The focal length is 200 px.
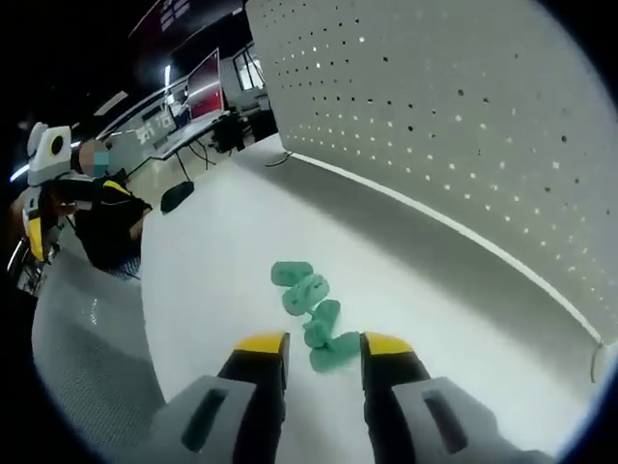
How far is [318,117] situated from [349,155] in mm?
77

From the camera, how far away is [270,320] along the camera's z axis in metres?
0.175

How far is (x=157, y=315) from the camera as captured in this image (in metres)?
0.189

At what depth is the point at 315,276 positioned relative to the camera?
0.194 meters

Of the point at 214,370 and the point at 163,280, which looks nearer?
the point at 214,370

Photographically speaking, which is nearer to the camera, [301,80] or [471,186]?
[471,186]

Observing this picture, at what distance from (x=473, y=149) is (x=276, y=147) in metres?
0.443

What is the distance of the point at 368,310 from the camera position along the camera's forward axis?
6.59 inches

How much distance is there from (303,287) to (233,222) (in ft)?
0.555

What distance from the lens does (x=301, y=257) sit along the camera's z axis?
22.1cm

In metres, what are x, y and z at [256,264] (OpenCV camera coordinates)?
(-0.075, 0.031, 0.224)

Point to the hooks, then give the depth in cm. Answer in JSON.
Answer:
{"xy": [307, 307], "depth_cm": 17.6}

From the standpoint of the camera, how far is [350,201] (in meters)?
0.272

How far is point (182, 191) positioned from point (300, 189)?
30.3 cm

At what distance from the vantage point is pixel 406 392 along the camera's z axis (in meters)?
0.053

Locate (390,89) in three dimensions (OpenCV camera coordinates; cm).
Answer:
(7.1, -15.4, 16.3)

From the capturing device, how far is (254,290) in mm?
201

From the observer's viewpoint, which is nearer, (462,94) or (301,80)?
(462,94)
